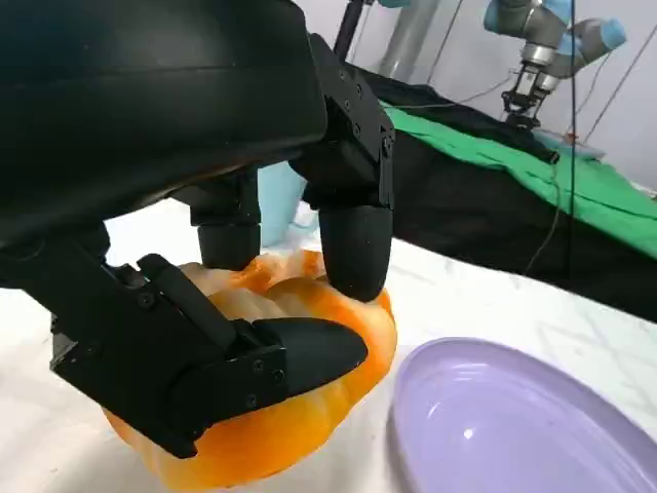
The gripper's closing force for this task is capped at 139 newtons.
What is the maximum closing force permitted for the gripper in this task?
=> 139 newtons
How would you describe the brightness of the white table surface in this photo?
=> The white surface is brightly lit and looks washed out in places.
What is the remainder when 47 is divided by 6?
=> 5
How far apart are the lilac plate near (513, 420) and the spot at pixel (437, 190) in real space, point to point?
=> About 48.5 cm
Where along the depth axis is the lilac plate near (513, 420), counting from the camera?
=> About 27.9 cm
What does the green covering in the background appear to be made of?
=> Fabric
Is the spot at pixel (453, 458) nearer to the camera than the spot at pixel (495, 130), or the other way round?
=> The spot at pixel (453, 458)
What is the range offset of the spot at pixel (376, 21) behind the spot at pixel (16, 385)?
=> About 147.0 cm
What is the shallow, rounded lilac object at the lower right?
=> A plate
